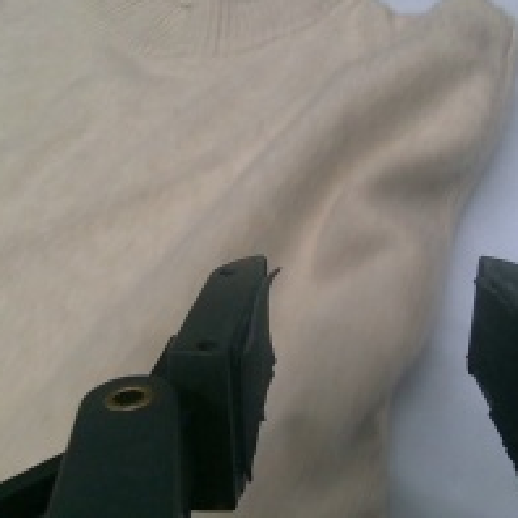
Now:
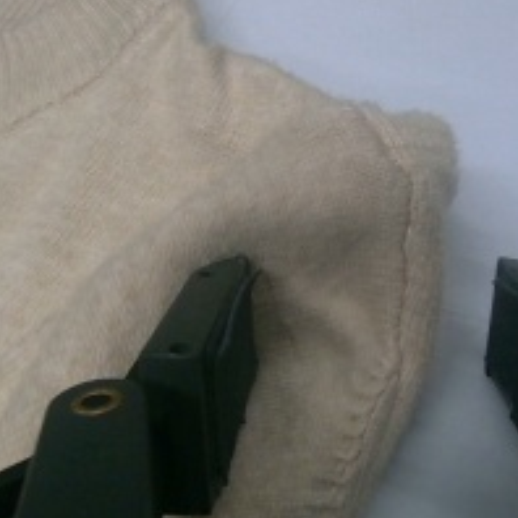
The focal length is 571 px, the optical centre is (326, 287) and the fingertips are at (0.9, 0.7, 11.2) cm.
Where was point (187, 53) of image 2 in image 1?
[372, 10]
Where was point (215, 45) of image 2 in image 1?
[388, 8]
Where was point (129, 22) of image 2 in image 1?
out of view
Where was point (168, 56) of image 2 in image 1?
[360, 11]
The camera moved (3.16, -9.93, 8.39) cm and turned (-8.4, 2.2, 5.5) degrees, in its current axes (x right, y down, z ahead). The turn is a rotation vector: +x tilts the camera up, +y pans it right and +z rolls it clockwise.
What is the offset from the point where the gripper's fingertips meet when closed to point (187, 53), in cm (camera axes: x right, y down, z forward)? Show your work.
In image 1: (372, 10)
Lens distortion: small
Without the rotation = (372, 10) rotated by (8.4, -2.2, -5.5) degrees = (320, -104)
Disparity in y = -104 - 53 = -157 px
Pixels from centre = -104 - 287 = -391 px
Depth = (focal length * move down - pixels from centre * move ahead) / disparity = (571 * (-9.93) - (-391) * 8.39) / (-157) = (-5670.03 - (-3280.49)) / (-157) = -2389.54 / (-157) = 15.2 cm
Right of the camera = (x - centre x) * depth / focal length = (187 - 326) * 15.2 / 571 = -3.7 cm
Down from the camera = (y - centre y) * depth / focal length = (53 - 287) * 15.2 / 571 = -6.2 cm
From the fingertips = (right, down, depth) - fingertips = (-3.7, -6.2, 15.2) - (0.9, 0.7, 11.2) = (-4.6, -6.9, 4.0) cm
Between the fingers? no
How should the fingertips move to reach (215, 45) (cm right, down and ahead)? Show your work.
In image 1: (388, 8)
Lens distortion: small
Without the rotation = (388, 8) rotated by (8.4, -2.2, -5.5) degrees = (337, -108)
Disparity in y = -108 - 45 = -153 px
Pixels from centre = -108 - 287 = -395 px
Depth = (focal length * move down - pixels from centre * move ahead) / disparity = (571 * (-9.93) - (-395) * 8.39) / (-153) = (-5670.03 - (-3314.05)) / (-153) = -2355.98 / (-153) = 15.4 cm
Right of the camera = (x - centre x) * depth / focal length = (215 - 326) * 15.4 / 571 = -3.0 cm
Down from the camera = (y - centre y) * depth / focal length = (45 - 287) * 15.4 / 571 = -6.5 cm
From the fingertips = (right, down, depth) - fingertips = (-3.0, -6.5, 15.4) - (0.9, 0.7, 11.2) = (-3.9, -7.2, 4.2) cm
Between the fingers? no
